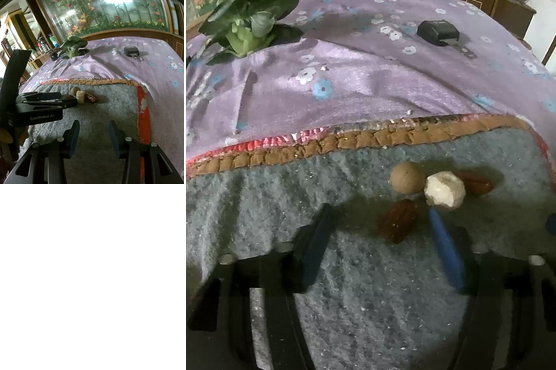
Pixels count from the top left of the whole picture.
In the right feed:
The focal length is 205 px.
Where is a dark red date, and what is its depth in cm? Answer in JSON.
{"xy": [398, 221], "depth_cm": 11.5}
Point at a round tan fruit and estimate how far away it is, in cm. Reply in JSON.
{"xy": [406, 177], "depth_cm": 12.0}
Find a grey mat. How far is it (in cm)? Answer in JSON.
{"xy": [251, 209], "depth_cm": 11.9}
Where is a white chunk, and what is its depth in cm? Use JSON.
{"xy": [445, 191], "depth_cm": 11.4}
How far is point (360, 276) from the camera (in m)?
0.11
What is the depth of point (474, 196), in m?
0.13
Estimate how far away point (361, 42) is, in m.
0.24
